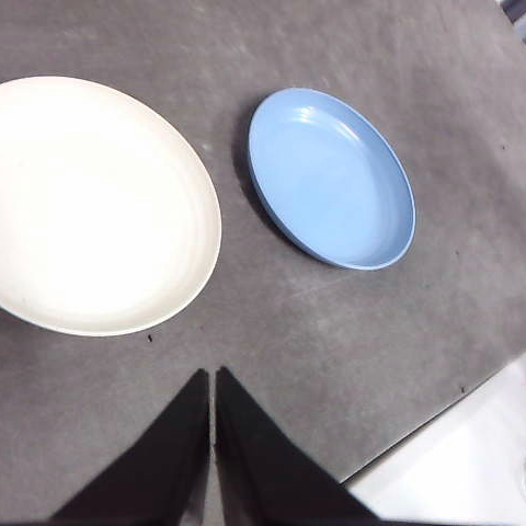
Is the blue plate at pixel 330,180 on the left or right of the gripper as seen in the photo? right
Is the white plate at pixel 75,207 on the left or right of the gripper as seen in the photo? left
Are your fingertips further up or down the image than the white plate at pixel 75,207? down
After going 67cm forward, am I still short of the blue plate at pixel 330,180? no
